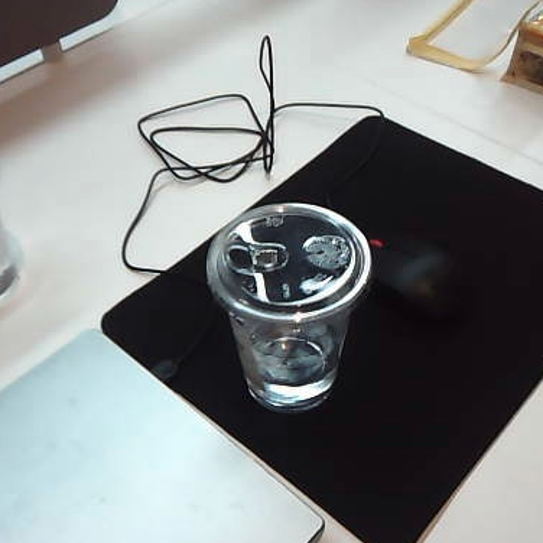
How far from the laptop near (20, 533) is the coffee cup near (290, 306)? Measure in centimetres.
21.1 cm
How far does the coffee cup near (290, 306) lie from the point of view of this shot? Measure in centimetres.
35.9 cm
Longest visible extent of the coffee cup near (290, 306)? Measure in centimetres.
13.1 cm
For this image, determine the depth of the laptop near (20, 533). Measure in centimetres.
39.2 cm
